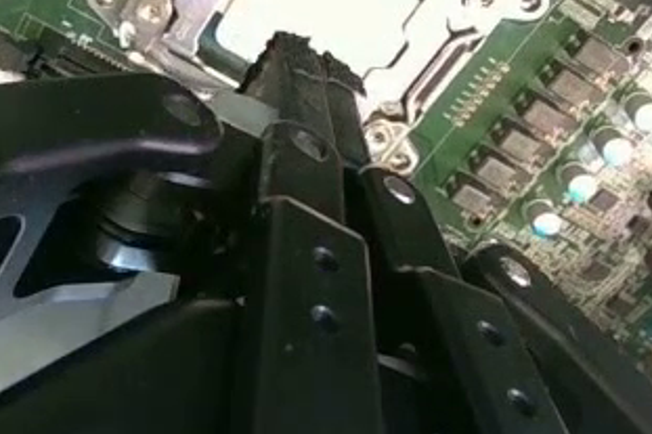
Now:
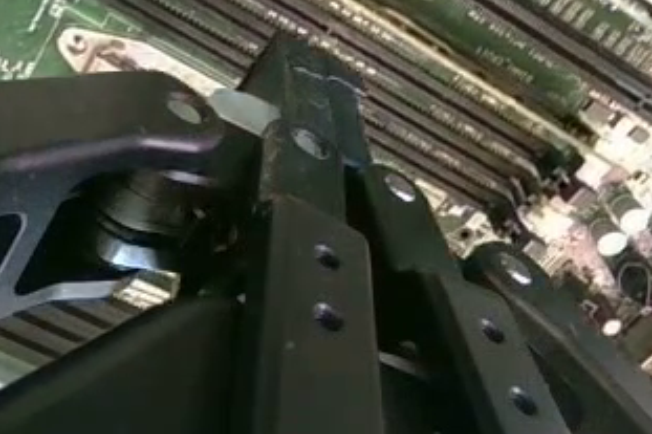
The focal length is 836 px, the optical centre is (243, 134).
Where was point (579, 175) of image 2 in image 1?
out of view
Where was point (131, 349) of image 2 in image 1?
on the gripper
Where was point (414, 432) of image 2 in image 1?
on the gripper
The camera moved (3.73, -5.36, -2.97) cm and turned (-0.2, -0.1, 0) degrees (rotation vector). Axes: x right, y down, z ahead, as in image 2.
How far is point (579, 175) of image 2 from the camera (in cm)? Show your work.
In image 1: out of view, so can't triangulate
Estimated depth ≈ 22.1 cm
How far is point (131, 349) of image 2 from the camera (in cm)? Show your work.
In image 1: it moves with the camera, so can't triangulate
Estimated depth ≈ 7.7 cm
